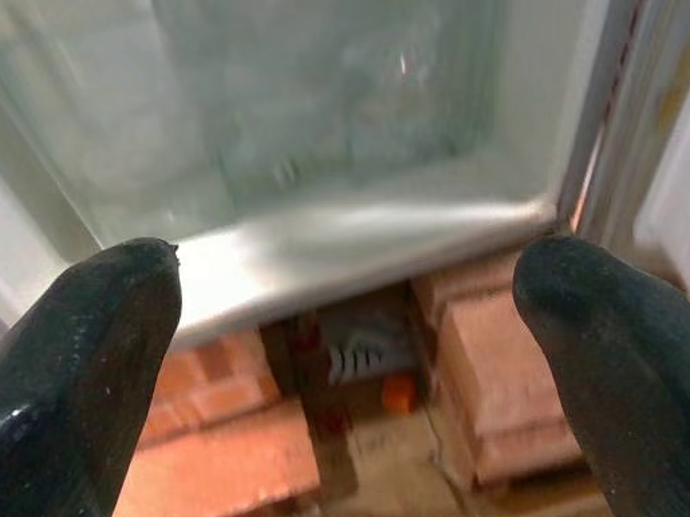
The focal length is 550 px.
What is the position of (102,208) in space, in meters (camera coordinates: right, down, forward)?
(-0.175, -0.036, 0.387)

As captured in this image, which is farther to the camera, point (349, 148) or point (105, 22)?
point (349, 148)

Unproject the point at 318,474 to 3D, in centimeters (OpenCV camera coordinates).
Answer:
(-2.3, 18.1, 46.5)

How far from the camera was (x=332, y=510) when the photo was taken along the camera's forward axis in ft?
1.577

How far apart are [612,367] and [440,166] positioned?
374 millimetres

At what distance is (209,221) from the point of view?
1.392 ft

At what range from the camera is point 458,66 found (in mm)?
403

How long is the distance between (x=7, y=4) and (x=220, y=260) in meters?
0.204

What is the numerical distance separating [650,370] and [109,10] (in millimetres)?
319

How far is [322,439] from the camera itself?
0.533 meters

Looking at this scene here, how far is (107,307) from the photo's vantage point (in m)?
0.070

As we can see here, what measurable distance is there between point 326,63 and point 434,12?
80mm

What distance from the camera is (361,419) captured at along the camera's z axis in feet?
1.804

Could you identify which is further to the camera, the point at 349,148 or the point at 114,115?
the point at 349,148

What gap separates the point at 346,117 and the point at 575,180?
17.2cm

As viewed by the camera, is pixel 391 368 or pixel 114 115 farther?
pixel 391 368

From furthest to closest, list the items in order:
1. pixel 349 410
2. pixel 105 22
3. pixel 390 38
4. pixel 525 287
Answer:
1. pixel 349 410
2. pixel 390 38
3. pixel 105 22
4. pixel 525 287

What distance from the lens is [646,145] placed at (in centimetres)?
33.1

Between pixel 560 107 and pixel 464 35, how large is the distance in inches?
3.32

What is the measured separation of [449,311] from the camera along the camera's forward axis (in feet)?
1.405

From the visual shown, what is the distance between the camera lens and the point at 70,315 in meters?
0.067

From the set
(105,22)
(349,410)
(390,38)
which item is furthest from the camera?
(349,410)

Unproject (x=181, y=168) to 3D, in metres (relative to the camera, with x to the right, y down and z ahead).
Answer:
(-0.118, -0.065, 0.387)
